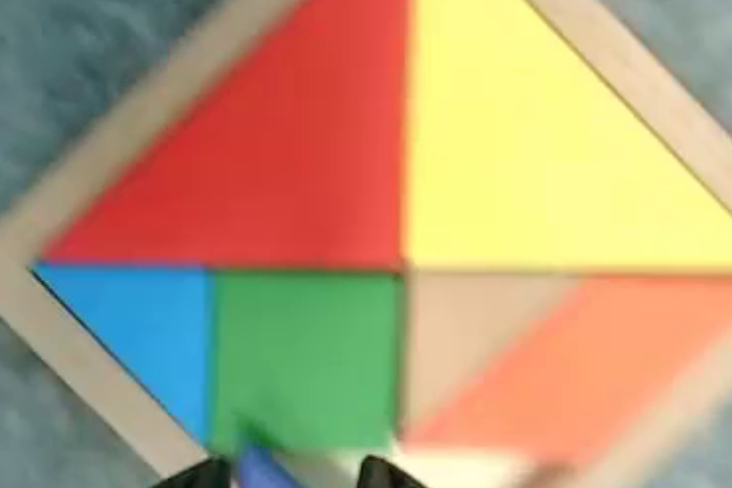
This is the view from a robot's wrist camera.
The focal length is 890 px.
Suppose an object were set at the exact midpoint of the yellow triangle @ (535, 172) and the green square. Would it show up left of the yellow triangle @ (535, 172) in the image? Yes
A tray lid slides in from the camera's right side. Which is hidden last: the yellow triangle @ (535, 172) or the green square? The green square
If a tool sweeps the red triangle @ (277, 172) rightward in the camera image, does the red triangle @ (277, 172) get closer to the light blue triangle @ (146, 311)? No
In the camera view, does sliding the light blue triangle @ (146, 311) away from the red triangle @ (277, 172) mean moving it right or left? Left
